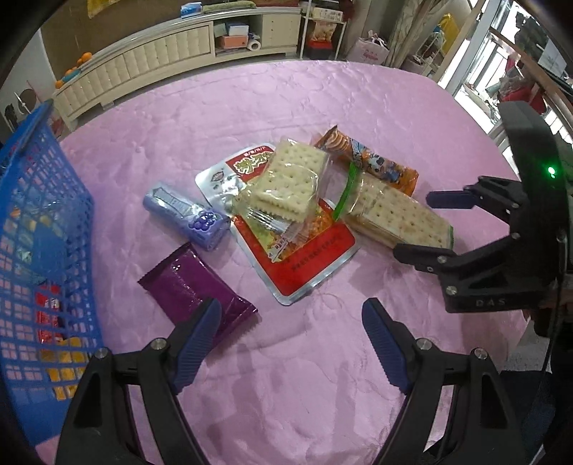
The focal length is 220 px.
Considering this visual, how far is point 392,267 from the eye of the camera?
170 millimetres

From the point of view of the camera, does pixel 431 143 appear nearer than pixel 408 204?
No

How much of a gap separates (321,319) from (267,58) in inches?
64.93

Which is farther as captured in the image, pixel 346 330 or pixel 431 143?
pixel 431 143

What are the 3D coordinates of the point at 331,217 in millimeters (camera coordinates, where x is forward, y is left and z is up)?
(173, -33, 18)

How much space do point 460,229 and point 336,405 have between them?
0.221 m

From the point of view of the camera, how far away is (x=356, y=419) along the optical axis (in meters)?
0.120

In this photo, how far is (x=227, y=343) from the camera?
0.447 ft

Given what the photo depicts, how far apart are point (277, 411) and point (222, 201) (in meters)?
0.169

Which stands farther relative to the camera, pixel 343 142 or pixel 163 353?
pixel 343 142

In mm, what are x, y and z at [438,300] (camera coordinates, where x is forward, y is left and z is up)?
(162, -135, -55)

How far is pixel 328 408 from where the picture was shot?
0.405ft

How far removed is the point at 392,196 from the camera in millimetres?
180

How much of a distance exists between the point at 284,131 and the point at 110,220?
205mm

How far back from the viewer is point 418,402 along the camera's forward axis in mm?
44

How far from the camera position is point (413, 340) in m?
0.072

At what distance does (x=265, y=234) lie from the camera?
0.162 meters

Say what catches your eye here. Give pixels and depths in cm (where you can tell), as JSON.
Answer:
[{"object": "flat purple packet", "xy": [195, 292], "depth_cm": 14.1}, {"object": "blue mesh basket", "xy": [43, 250]}, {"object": "red-and-silver pouch", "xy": [297, 247], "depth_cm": 16.0}, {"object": "lilac wrapped bar", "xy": [186, 215], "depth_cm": 14.9}]
